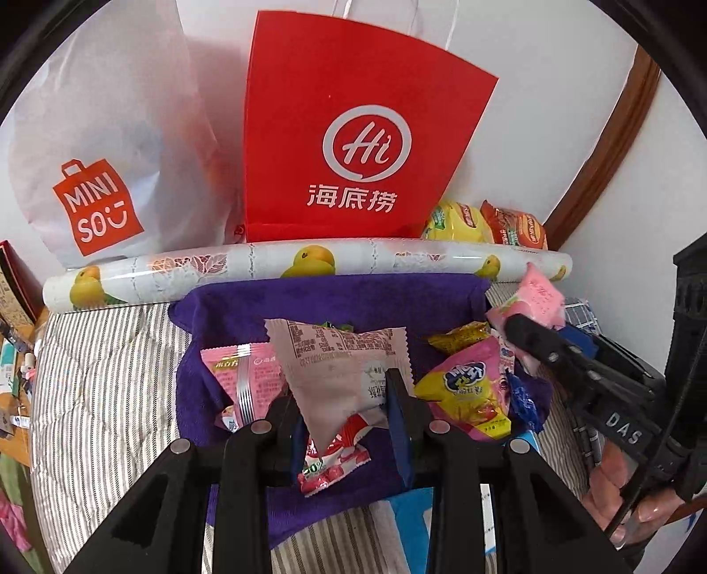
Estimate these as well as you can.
Question: What's the range from the camera to the point at (333, 197) in centimeters?
Answer: 26.9 centimetres.

Question: Between the point at (244, 236) and the point at (333, 197), what's the distance in centimeters?
Answer: 12.8 centimetres.

Question: Find the distance between the point at (261, 363) and the point at (497, 458). Report lengths in centimeters.
Answer: 15.5 centimetres.

